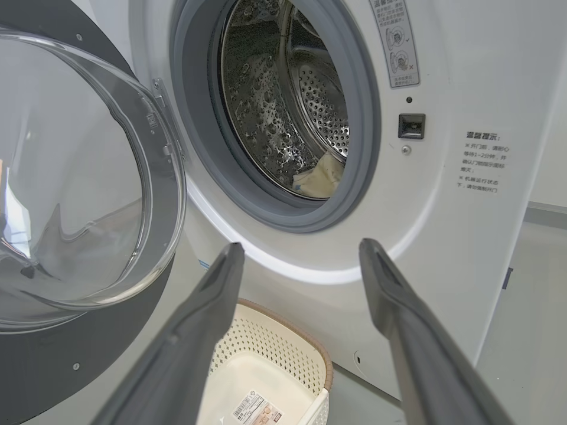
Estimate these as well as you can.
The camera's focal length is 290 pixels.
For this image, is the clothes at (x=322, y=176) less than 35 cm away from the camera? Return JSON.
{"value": false}
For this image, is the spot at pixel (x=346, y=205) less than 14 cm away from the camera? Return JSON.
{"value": false}
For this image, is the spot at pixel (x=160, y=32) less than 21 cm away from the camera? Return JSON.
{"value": false}
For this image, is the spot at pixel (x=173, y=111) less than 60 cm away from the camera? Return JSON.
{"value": true}
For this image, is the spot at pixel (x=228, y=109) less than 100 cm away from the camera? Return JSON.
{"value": true}
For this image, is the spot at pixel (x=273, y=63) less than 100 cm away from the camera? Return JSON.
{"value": true}
